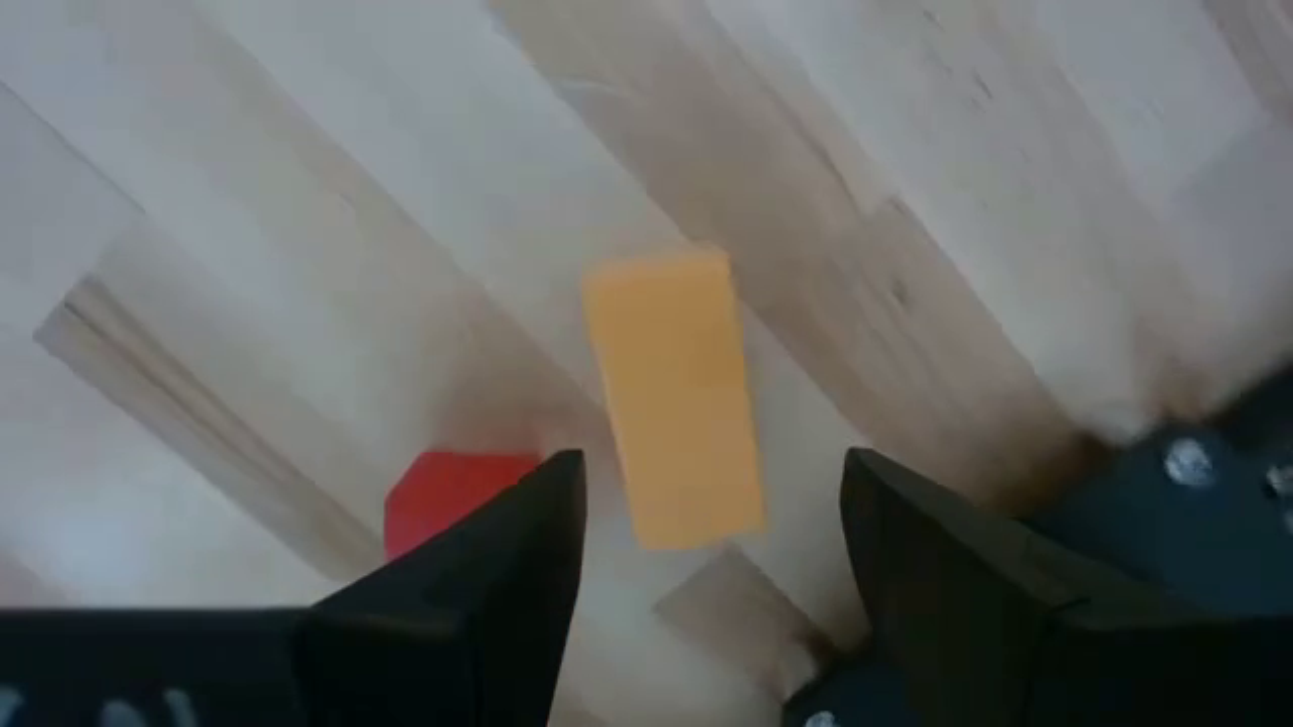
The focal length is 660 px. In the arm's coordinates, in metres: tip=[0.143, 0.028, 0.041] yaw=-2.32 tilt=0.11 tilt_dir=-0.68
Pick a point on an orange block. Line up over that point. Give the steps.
Orange block: pixel (661, 299)
Where the gripper would land: (702, 420)
Error right in the image ≈ -0.009 m
Error up in the image ≈ 0.026 m
Image right, in the arm's axes = (cos(yaw), sin(yaw)) = (cos(-2.32), sin(-2.32)) = (-0.681, -0.732)
Image up, in the arm's axes = (-sin(yaw), cos(yaw)) = (0.732, -0.681)
Move = error right · image right + error up · image up = -0.009 · (-0.681, -0.732) + 0.026 · (0.732, -0.681) = (0.025, -0.011) m
New position = tip + move = (0.143, 0.028) + (0.025, -0.011) = (0.168, 0.017) m
Length of the move = √(0.025² + (-0.011)²) = 0.027 m
Lined up already (within 0.02 m)? 0.027 ≥ 0.02, so no
